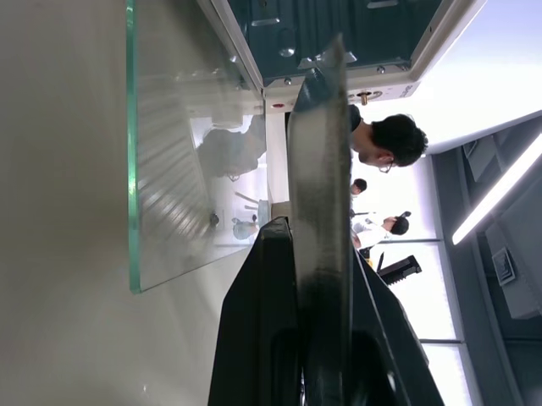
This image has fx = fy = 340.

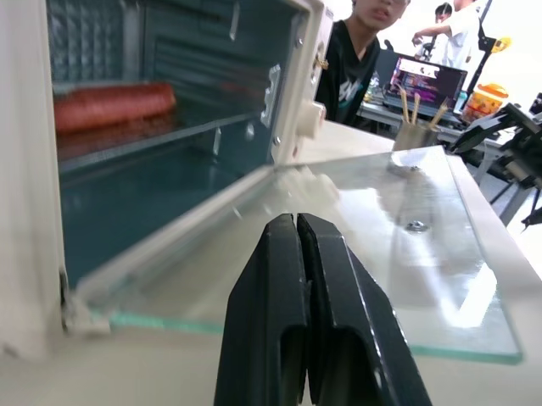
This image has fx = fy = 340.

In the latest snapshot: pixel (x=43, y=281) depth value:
0.13 meters
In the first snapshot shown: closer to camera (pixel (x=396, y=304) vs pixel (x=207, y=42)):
pixel (x=396, y=304)
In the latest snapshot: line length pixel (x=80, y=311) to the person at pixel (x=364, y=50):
1.11 meters
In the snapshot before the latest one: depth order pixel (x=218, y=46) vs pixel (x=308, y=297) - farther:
pixel (x=218, y=46)
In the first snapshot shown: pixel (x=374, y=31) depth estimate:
0.33 meters
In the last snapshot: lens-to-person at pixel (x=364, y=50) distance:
1.05 meters
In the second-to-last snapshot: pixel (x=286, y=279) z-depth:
0.07 meters
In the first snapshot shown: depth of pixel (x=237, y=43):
0.29 meters
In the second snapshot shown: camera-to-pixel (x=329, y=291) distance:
0.06 meters
